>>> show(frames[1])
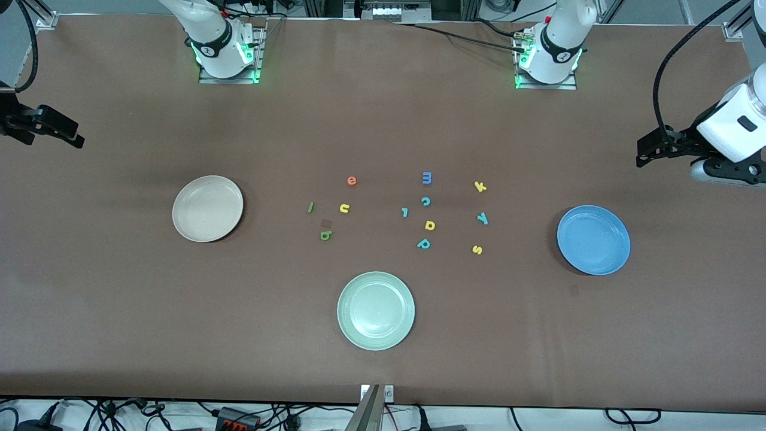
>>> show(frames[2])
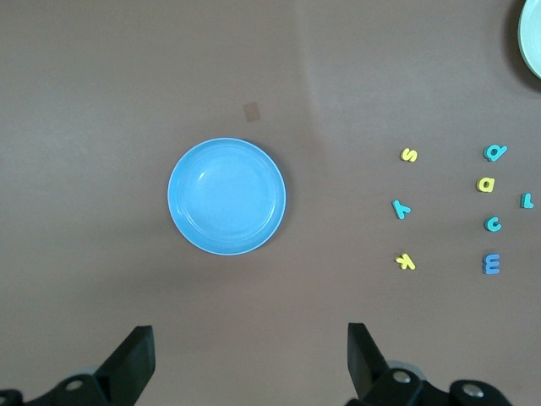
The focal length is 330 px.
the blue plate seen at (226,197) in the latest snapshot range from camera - 56.6cm.
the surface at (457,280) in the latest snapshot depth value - 59.1cm.
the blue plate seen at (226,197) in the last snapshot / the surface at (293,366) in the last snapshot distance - 34.8cm.
